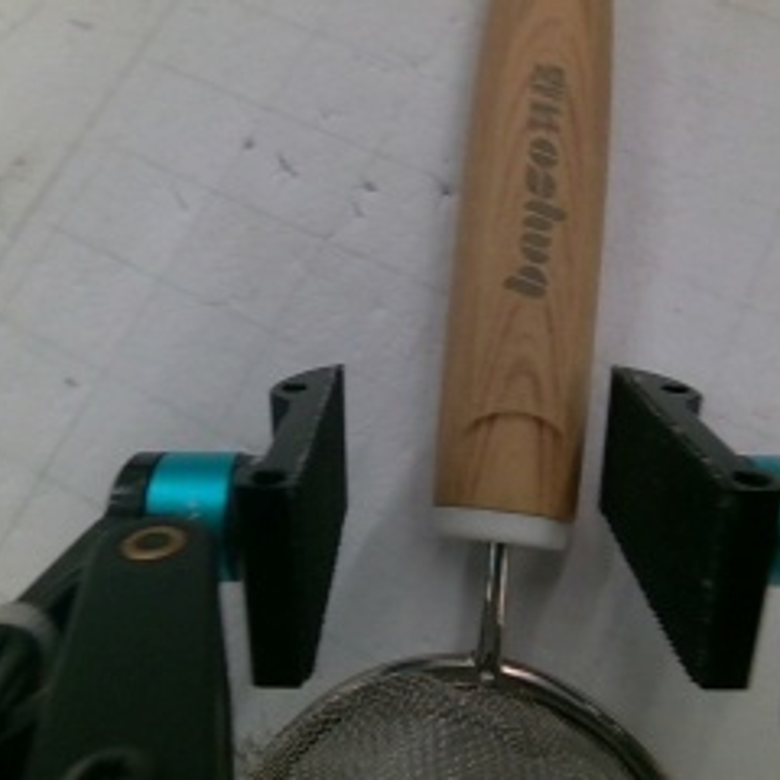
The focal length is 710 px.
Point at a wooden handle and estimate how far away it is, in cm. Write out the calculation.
Location: (521, 316)
Edge pixels: (455, 248), (594, 261)
Span in the image = sqrt((594 - 455)**2 + (261 - 248)**2) = 140 px
True span ~ 2.2 cm
Depth = focal length * true span / span in the image = 710 * 2.2 / 140 = 11.2 cm
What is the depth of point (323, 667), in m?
0.111
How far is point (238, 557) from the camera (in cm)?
7.5
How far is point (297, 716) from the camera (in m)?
0.107
